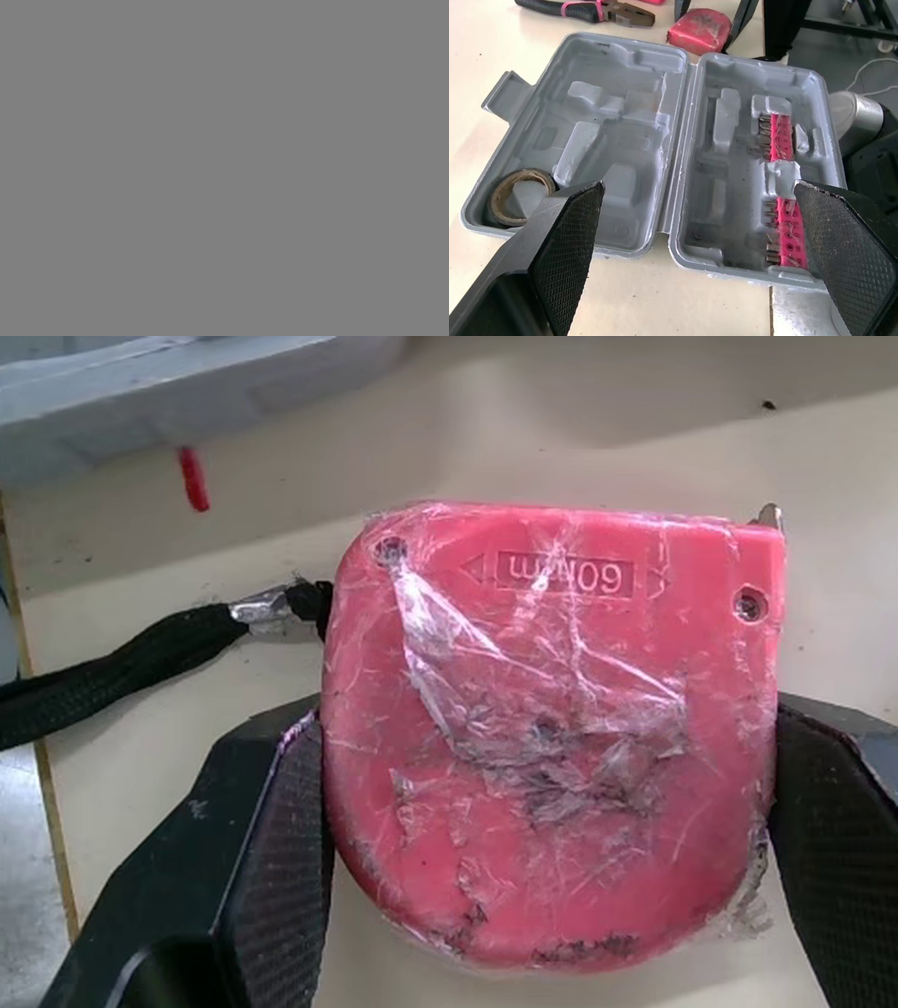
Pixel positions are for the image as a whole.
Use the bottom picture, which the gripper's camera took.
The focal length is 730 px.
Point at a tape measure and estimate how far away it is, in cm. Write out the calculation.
Pixel: (552, 715)
Edges: (532, 965), (562, 508)
Size in pixels = sqrt((562 - 532)^2 + (965 - 508)^2) = 458 px
Real size ≈ 5.6 cm
Depth = focal length * real size / size in pixels = 730 * 5.6 / 458 = 8.9 cm
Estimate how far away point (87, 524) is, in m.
0.106
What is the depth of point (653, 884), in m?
0.086
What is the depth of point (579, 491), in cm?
10.6
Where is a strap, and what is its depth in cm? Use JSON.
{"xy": [69, 683], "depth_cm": 10.2}
